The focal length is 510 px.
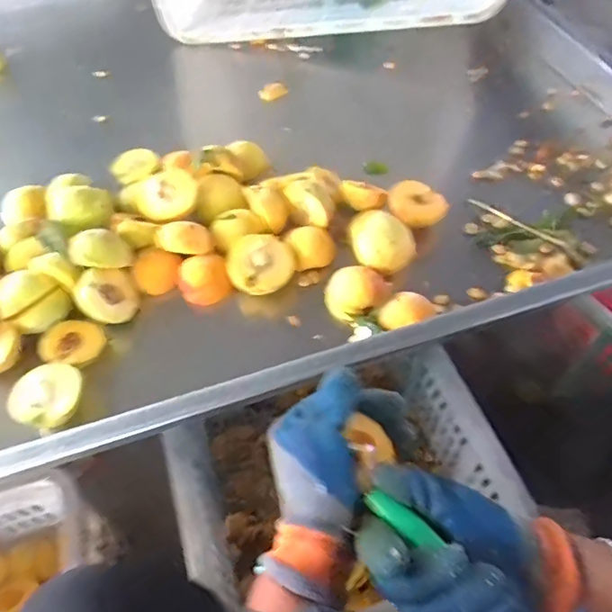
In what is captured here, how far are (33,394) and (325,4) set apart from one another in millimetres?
725

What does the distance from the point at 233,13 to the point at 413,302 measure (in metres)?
0.644

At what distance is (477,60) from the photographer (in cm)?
86.9

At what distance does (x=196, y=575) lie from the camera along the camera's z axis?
0.513m

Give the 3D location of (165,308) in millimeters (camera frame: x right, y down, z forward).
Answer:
(-154, 2, 562)

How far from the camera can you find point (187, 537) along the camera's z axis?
531 millimetres

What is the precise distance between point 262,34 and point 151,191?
0.404 metres

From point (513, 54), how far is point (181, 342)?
64.8 centimetres

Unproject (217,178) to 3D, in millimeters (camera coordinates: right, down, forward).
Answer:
(-100, -144, 582)

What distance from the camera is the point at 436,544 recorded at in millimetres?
312

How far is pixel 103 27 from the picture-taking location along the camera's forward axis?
1073mm

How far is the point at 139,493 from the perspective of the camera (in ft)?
2.521

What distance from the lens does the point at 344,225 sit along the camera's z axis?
60.2 centimetres

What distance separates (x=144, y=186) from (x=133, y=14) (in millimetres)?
682

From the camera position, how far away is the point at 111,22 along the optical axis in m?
1.066

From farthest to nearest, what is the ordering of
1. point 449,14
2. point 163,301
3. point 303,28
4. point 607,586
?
point 303,28 → point 449,14 → point 163,301 → point 607,586

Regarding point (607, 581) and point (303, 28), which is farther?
point (303, 28)

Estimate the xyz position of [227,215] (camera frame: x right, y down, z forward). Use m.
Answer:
(-0.087, -0.100, 0.566)

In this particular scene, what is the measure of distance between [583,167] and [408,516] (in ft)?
1.700

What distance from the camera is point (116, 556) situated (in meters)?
0.659

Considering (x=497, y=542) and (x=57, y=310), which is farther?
(x=57, y=310)

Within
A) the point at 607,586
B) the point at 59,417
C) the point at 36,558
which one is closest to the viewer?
the point at 607,586
